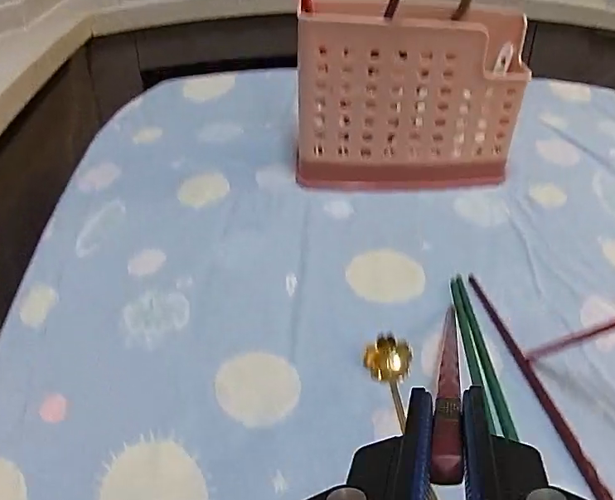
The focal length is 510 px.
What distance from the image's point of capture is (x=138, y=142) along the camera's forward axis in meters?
0.499

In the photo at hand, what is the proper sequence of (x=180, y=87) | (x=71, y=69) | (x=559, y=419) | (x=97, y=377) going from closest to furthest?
(x=559, y=419)
(x=97, y=377)
(x=180, y=87)
(x=71, y=69)

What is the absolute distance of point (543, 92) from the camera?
1.851 ft

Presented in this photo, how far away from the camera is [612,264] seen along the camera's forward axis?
341 millimetres

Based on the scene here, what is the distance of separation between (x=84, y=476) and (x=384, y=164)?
1.032 feet

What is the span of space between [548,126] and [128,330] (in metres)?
0.464

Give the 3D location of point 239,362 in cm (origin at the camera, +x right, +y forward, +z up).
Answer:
(-4.2, 29.5, -6.5)

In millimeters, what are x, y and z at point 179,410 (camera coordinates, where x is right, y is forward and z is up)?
(-76, 273, -88)

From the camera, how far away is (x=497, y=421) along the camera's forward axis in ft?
0.837

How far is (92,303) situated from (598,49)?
0.948 meters

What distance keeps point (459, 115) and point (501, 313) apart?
0.162 meters

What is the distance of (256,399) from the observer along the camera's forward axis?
0.277 metres

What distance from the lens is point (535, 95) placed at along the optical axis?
1.825 ft

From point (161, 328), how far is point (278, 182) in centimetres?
16.9

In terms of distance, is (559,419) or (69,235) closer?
(559,419)

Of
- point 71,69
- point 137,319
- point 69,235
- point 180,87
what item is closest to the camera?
point 137,319

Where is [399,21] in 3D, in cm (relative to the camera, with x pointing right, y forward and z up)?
(5.7, 32.6, 15.9)

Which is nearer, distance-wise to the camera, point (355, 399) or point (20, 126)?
point (355, 399)

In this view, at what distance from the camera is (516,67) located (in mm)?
383

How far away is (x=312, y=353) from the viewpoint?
29.8 cm

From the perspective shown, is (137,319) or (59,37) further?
(59,37)

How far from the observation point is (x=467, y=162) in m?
0.410

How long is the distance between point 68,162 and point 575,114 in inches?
28.93
